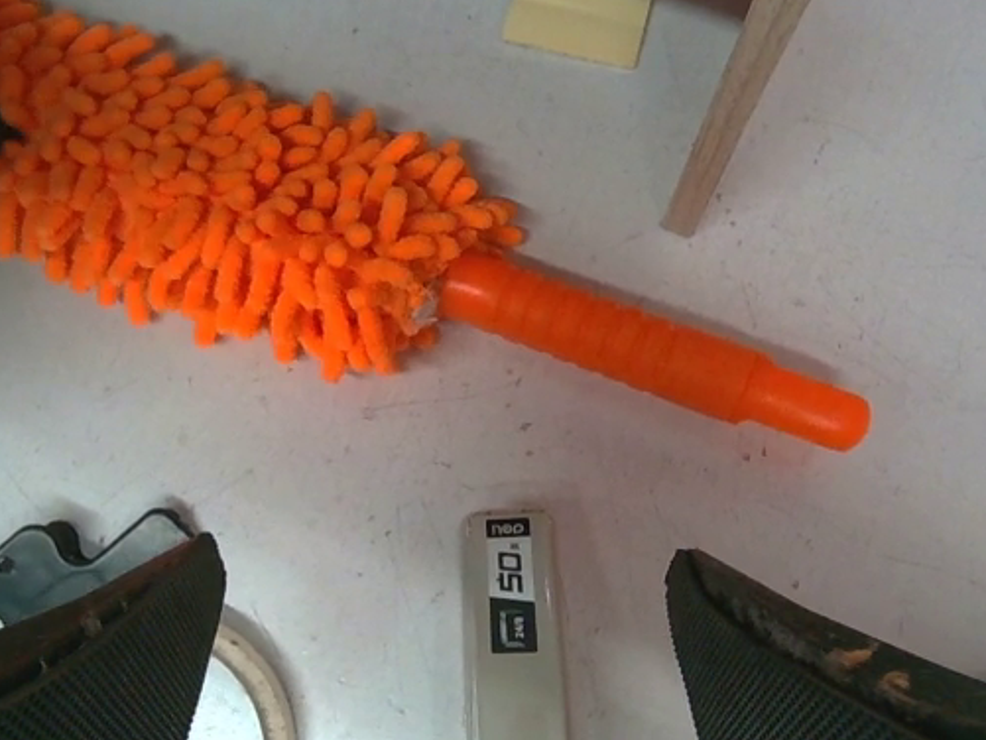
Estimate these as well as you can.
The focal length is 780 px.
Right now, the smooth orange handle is 5.0 inches from the gripper tips.
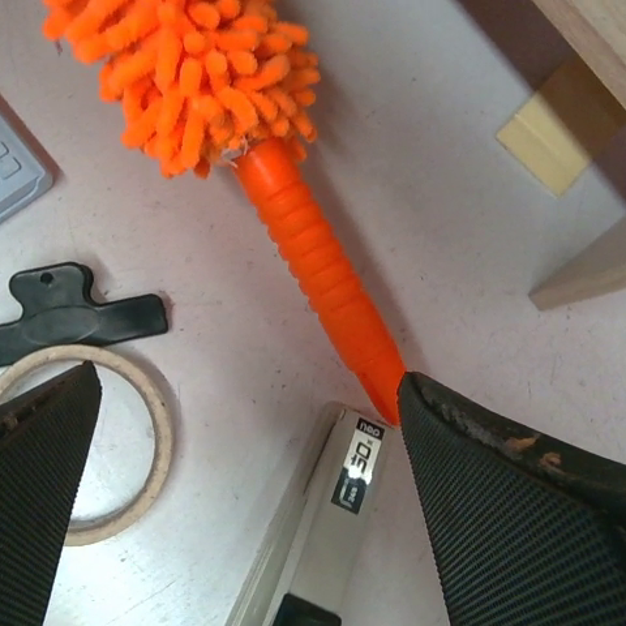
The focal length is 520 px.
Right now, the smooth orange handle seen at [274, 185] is 3.7 inches from the gripper tips.
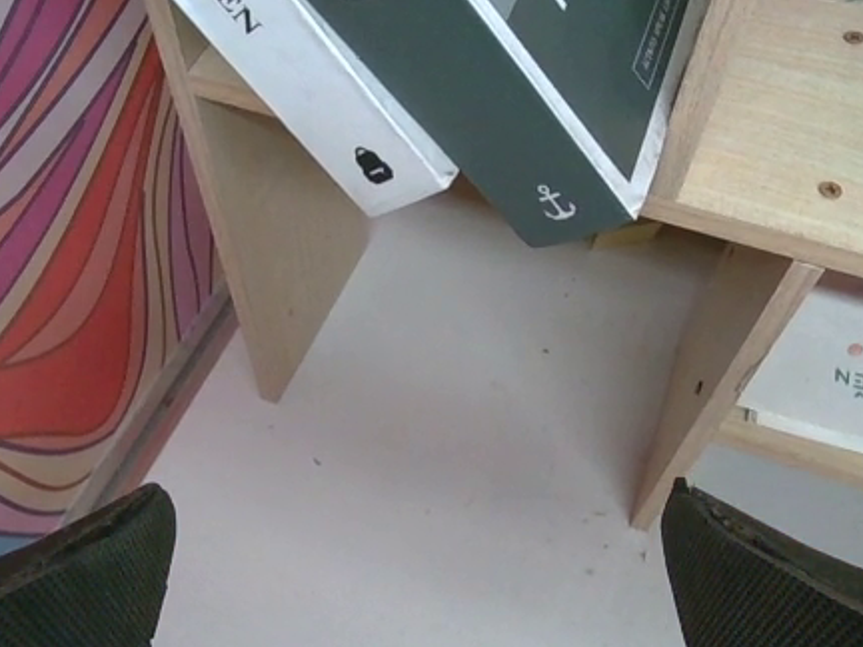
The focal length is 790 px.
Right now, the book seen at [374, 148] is 4.8 inches from the gripper tips.
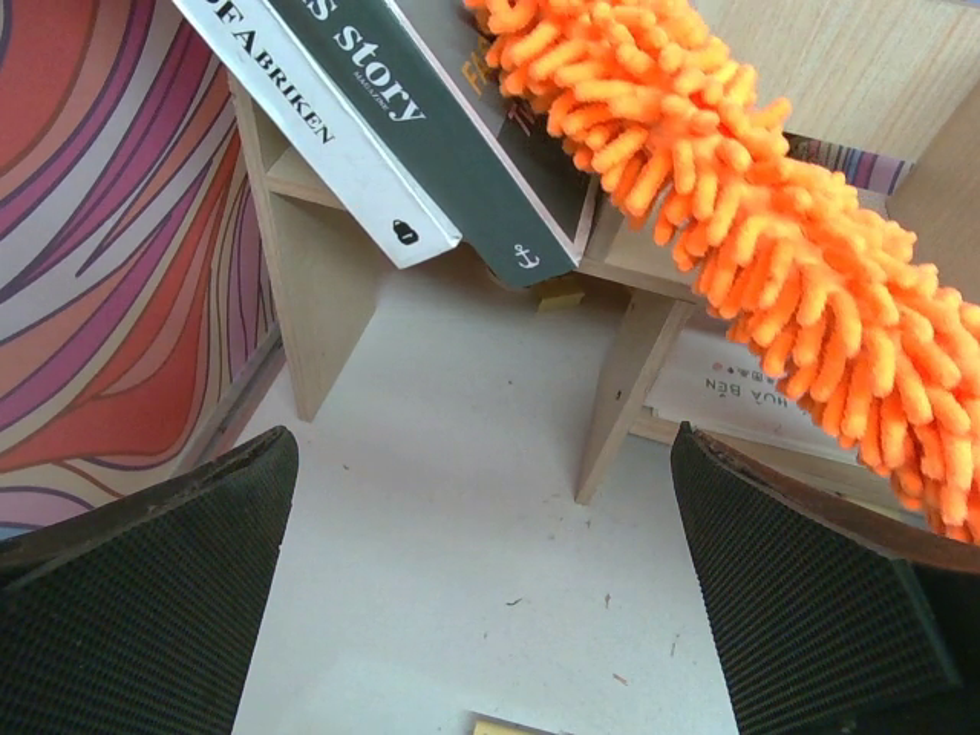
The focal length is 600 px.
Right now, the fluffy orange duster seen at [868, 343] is 5.2 inches from the gripper tips.
